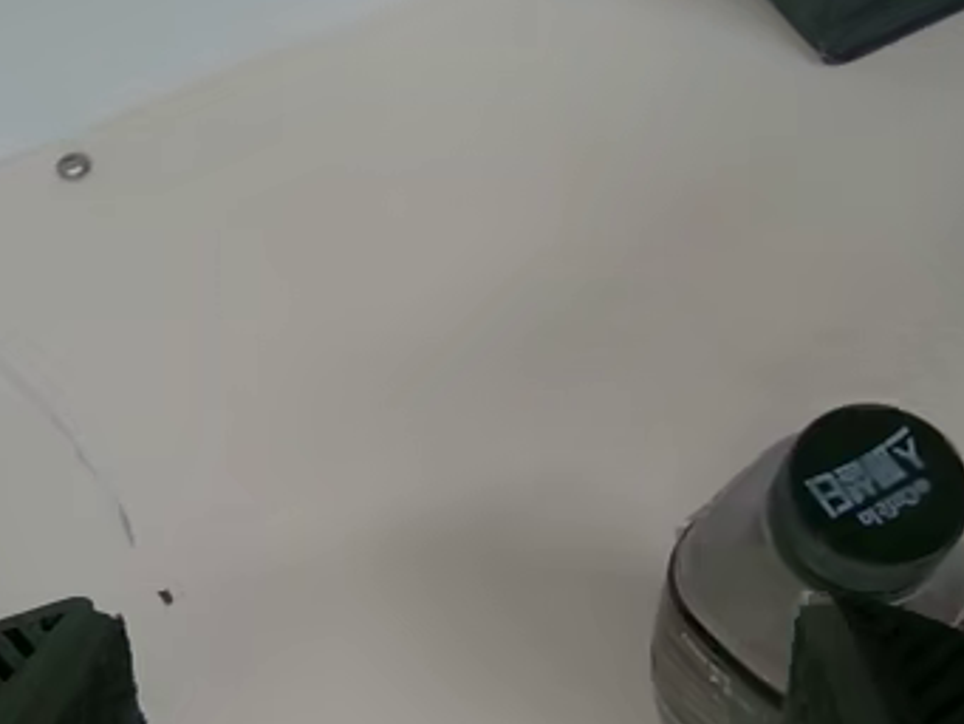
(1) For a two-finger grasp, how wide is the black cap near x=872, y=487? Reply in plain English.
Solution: The physical width of the black cap near x=872, y=487 comes out to 4.2 centimeters.
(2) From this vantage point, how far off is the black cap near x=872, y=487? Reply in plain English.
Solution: Measured from the camera, the black cap near x=872, y=487 is 22.6 centimeters away.
